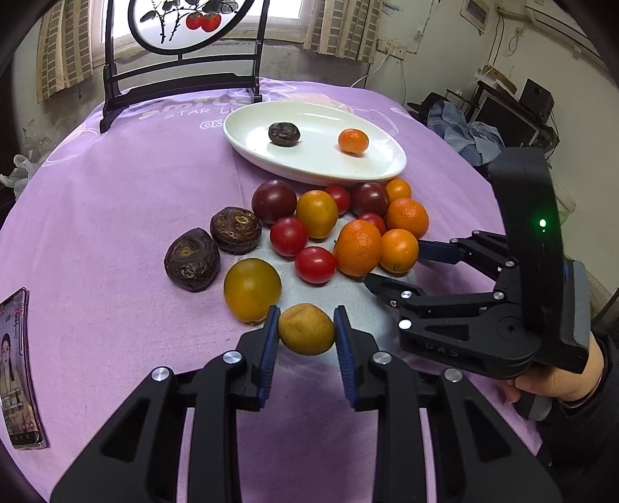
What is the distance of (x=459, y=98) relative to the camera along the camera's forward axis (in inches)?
39.30

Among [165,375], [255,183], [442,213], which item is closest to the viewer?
[165,375]

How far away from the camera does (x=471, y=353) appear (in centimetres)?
8.7

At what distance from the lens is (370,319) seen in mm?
171

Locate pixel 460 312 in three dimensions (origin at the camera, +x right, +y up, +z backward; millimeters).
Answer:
(93, -35, -118)

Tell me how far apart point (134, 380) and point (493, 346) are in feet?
0.685

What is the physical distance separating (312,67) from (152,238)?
46.06 inches

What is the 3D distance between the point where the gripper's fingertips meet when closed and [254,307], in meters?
0.032

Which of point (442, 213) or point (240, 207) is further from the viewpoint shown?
point (442, 213)

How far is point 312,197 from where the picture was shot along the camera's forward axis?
0.639ft

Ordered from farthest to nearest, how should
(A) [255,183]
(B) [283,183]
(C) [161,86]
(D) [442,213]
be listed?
1. (C) [161,86]
2. (D) [442,213]
3. (A) [255,183]
4. (B) [283,183]

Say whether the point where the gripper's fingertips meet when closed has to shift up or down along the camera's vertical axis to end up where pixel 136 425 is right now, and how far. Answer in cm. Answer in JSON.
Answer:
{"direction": "down", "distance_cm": 1.7}

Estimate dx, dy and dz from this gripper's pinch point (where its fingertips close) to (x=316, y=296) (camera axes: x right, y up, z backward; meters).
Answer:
(0.008, 0.004, -0.045)

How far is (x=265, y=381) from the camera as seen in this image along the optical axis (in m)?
0.075

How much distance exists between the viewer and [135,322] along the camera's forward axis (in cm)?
13.4

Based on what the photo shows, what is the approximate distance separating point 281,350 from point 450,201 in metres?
0.312

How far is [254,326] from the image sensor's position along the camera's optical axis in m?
0.154

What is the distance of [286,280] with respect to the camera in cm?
18.0

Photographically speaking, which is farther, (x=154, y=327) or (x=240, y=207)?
(x=240, y=207)

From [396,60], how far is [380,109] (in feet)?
2.901

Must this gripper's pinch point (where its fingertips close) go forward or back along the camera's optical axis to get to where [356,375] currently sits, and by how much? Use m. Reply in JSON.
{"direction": "back", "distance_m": 0.057}

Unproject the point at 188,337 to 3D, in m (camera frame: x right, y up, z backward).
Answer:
(-0.079, -0.056, -0.139)

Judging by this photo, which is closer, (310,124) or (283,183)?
(283,183)

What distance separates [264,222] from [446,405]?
195 mm

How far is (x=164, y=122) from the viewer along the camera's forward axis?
31.8cm

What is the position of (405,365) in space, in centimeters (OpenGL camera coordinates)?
(3.5, -3.9, -7.1)

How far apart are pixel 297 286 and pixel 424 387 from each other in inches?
4.91
